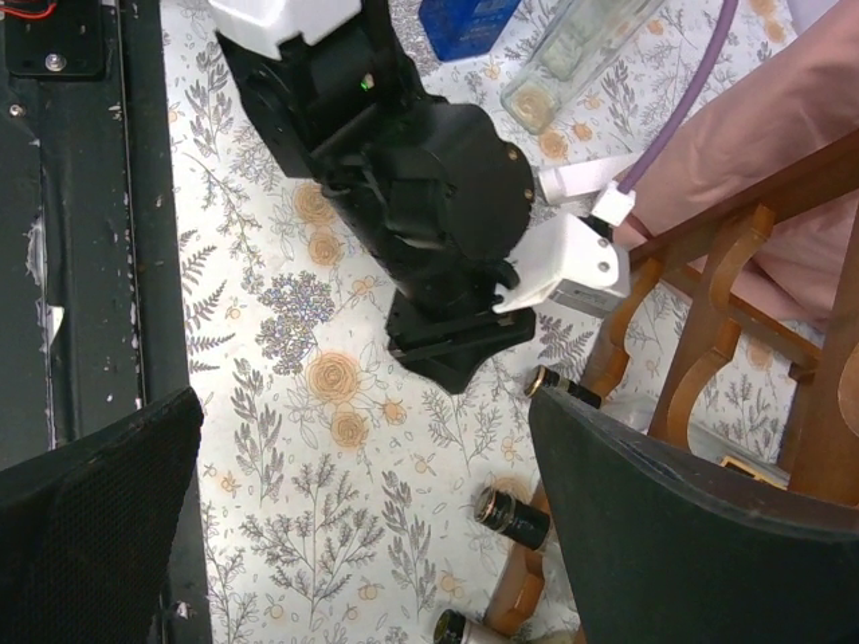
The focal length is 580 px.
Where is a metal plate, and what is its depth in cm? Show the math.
Position in the image: (66, 34)
Edge pixels: (6, 40), (102, 40)
Span in pixels = 102 − 6 = 96 px
True span ≈ 7.1 cm
Distance = focal length × true span ÷ span in pixels = 580 × 7.1 ÷ 96 = 42.9 cm
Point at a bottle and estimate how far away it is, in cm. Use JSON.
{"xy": [454, 34], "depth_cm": 51.8}
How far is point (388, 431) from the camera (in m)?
0.46
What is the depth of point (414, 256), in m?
0.33
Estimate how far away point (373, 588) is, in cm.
42.8
